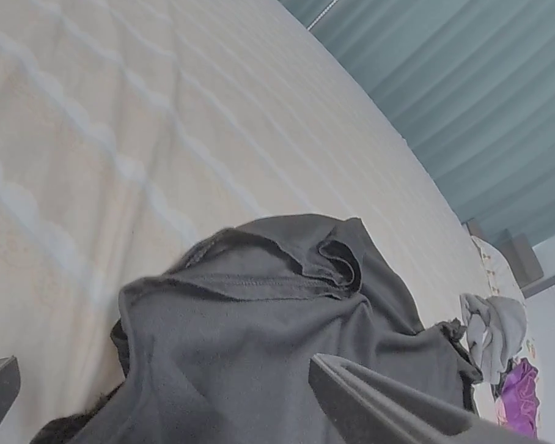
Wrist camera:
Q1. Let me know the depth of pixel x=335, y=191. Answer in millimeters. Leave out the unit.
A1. 415

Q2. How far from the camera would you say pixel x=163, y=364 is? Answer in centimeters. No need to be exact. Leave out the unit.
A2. 14

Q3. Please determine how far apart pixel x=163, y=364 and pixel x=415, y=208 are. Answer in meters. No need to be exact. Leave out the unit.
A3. 0.71

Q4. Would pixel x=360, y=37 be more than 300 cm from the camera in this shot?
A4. No

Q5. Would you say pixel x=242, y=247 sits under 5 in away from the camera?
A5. No

